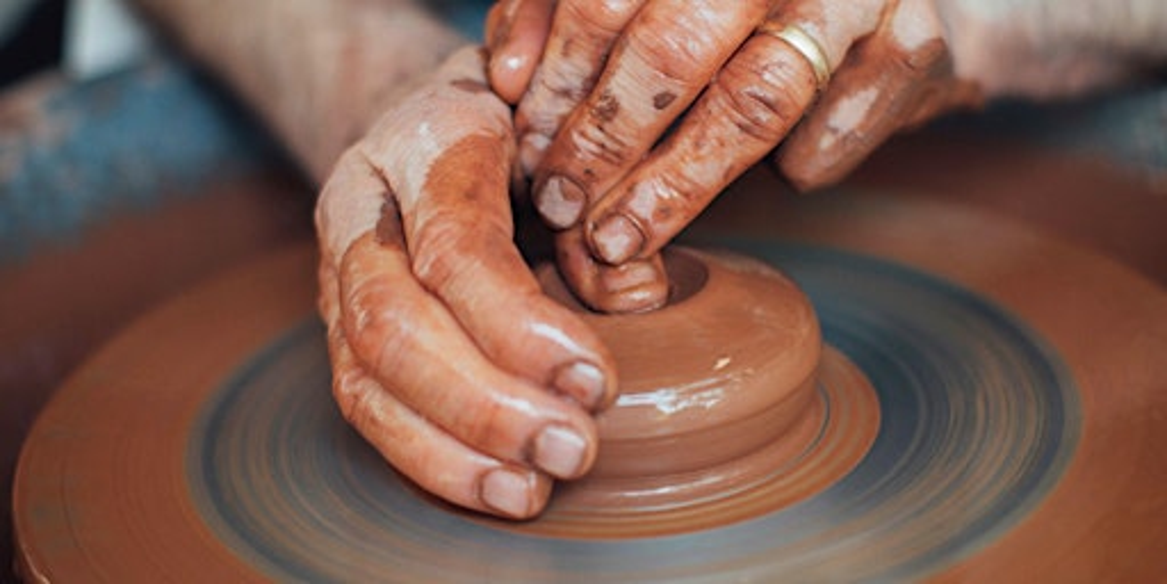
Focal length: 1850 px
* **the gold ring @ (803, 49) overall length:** 0.021 metres
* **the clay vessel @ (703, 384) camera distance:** 0.466 metres
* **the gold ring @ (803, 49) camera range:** 0.481 metres
